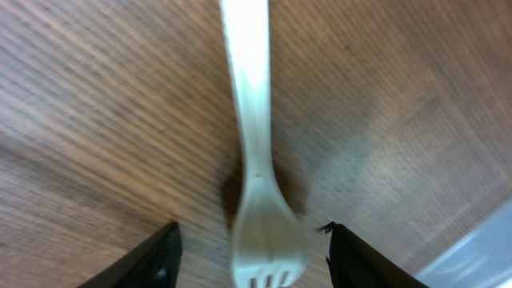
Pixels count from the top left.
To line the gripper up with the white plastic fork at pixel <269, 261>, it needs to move 0.6 centimeters right.
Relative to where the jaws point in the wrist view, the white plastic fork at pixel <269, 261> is 1.3 centimeters down.
